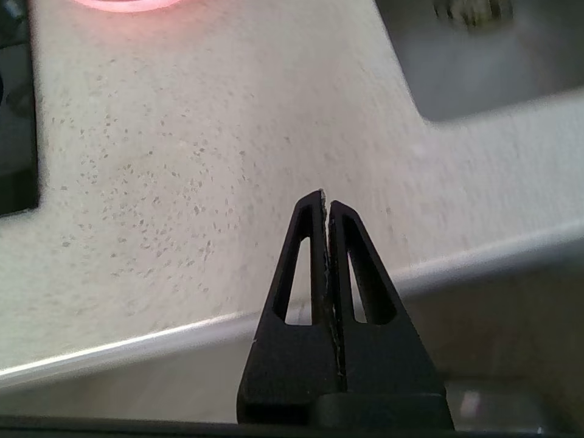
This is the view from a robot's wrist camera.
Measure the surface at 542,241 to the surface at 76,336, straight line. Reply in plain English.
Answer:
I get 316 mm.
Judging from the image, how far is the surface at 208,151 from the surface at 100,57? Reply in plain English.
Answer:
Around 124 mm, point to point.
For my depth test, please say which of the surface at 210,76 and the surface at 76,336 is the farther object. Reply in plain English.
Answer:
The surface at 210,76 lies farther out.
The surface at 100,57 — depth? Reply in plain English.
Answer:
Around 314 mm.
